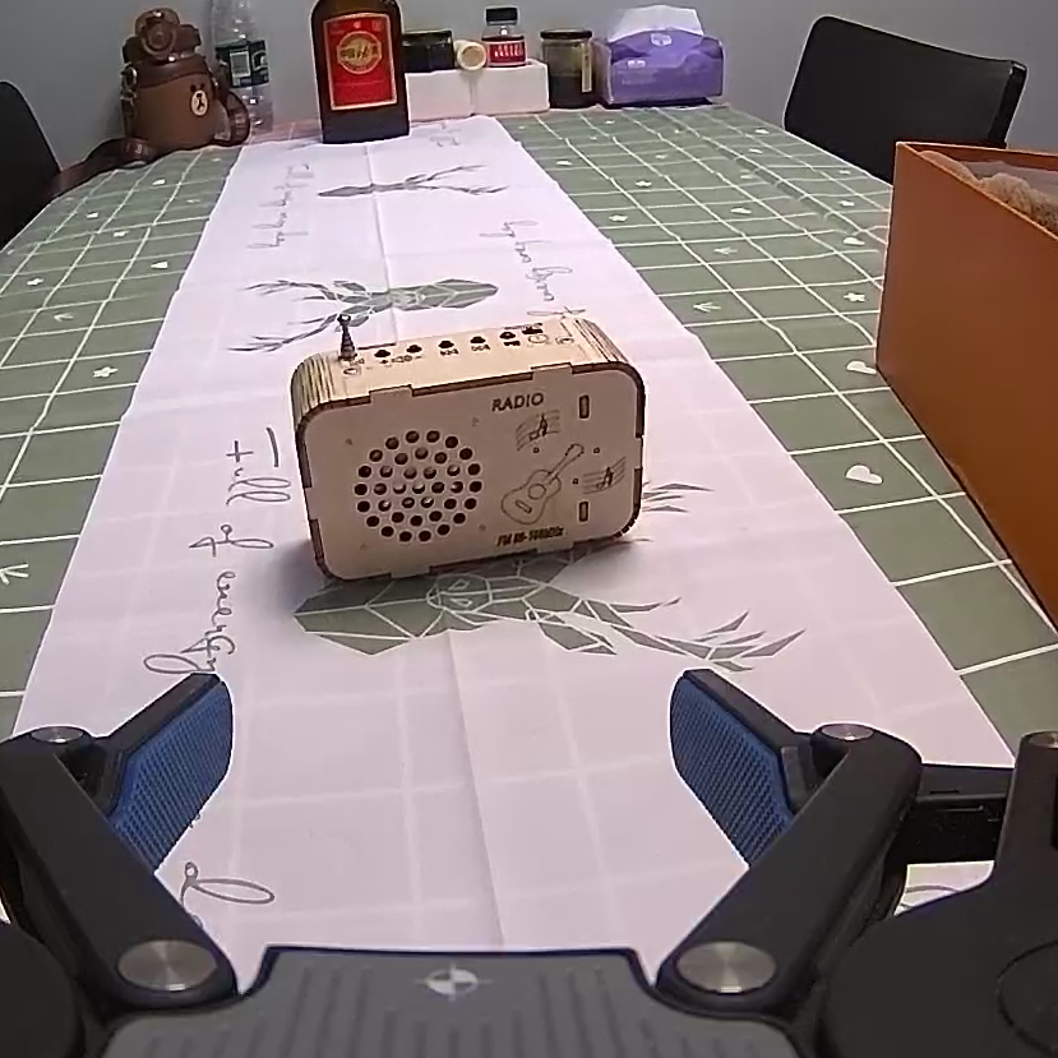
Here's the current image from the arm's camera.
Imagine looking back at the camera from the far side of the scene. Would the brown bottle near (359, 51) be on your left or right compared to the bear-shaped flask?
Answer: left
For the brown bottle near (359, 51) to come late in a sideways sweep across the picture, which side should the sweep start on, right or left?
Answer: right
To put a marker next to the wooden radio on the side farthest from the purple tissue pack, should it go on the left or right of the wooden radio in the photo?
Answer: left
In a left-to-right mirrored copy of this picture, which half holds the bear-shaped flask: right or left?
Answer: right
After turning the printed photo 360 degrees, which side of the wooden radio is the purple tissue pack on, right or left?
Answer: right
